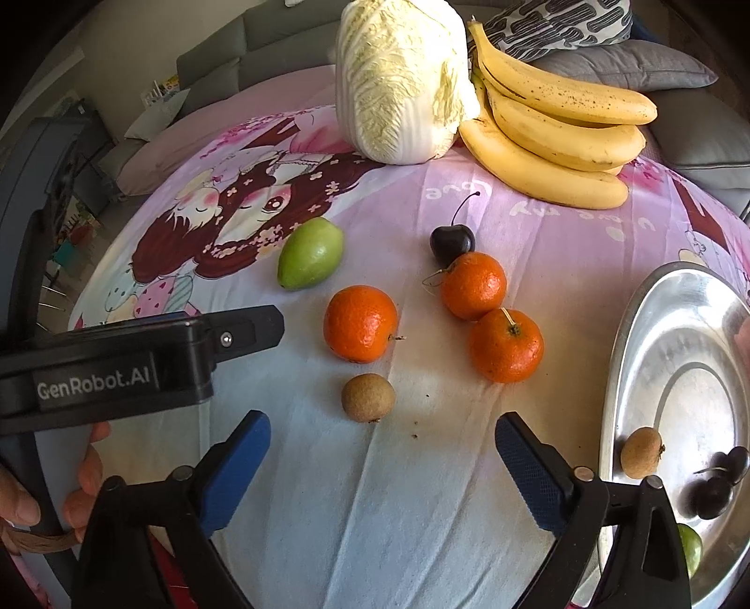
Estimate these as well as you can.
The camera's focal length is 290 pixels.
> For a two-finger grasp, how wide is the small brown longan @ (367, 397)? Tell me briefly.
Somewhere near 26 millimetres.
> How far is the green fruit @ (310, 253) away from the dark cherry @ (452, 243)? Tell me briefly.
About 86 millimetres.
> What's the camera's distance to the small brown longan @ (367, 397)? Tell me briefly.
Looks like 128 millimetres.
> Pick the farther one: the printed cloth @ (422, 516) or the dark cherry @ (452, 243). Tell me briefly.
Farther: the dark cherry
